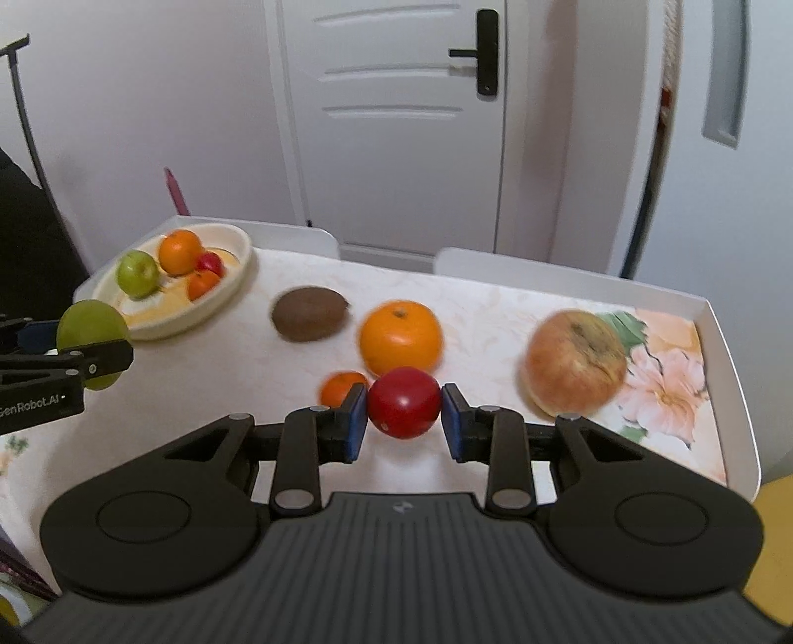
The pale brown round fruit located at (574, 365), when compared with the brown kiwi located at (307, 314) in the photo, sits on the right.
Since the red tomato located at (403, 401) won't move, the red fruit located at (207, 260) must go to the right in the image to meet it.
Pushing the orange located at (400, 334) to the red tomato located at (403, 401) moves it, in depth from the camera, closer
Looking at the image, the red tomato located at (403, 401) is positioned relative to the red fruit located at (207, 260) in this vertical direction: down.
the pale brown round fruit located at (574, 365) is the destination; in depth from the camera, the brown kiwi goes closer
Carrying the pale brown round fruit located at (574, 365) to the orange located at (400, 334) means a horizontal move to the left in the frame.
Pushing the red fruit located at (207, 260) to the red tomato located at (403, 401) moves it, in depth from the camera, closer
